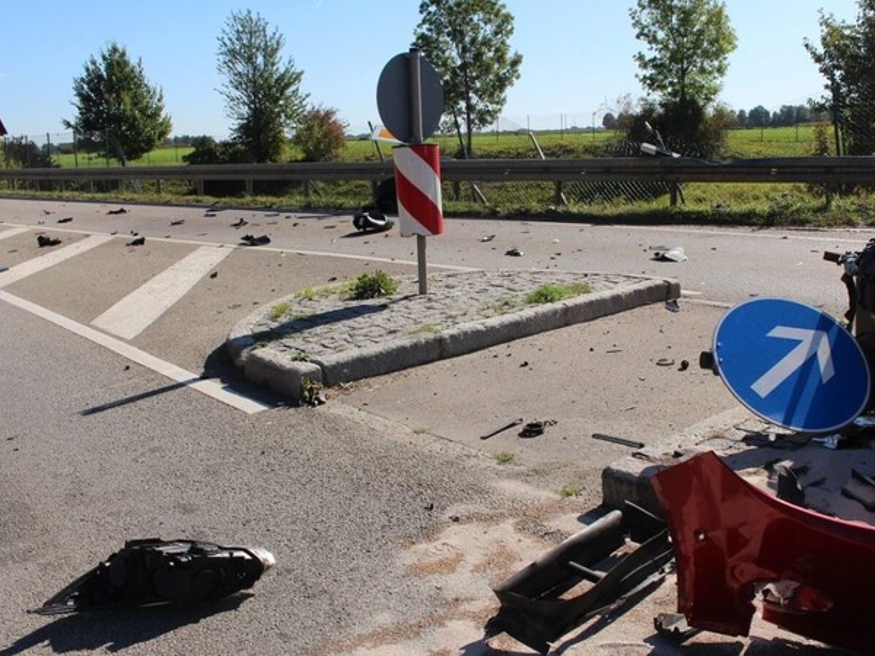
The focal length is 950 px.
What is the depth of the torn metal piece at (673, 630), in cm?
301.2
